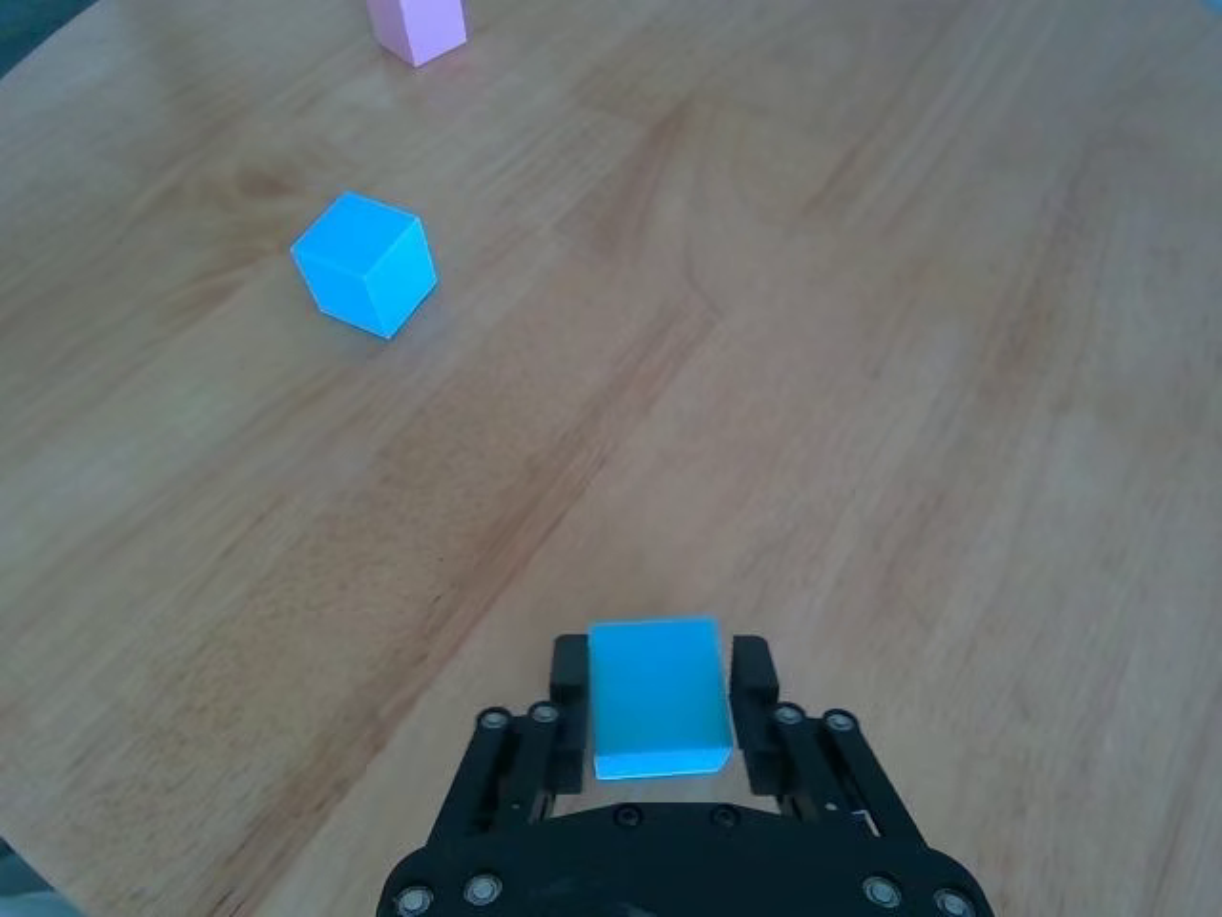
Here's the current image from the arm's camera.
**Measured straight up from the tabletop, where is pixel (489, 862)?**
8.9 cm

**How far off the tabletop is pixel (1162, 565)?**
0.0 cm

